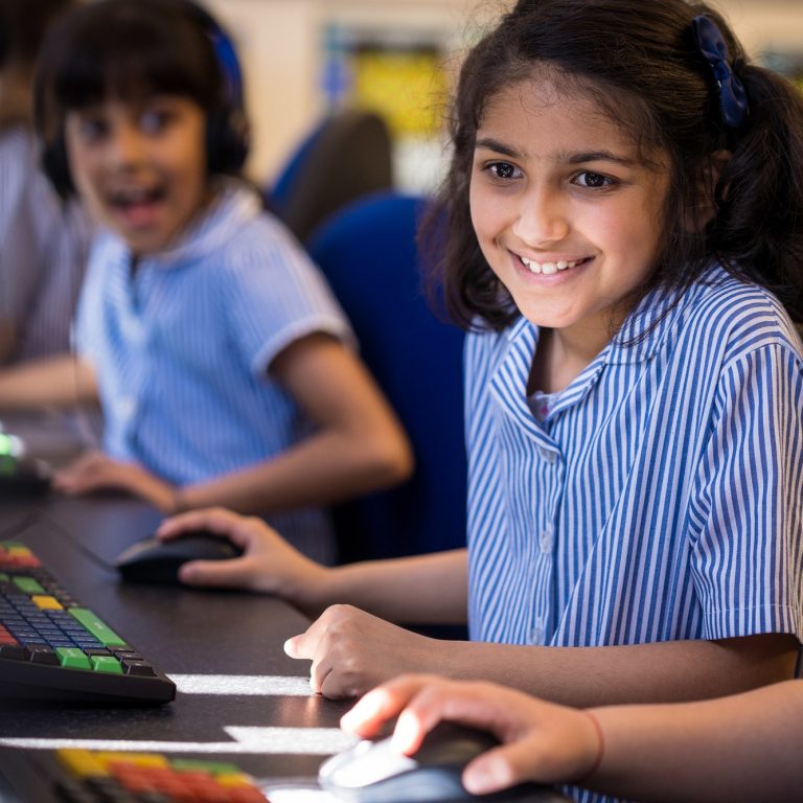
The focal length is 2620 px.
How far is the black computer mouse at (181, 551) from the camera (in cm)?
154.8
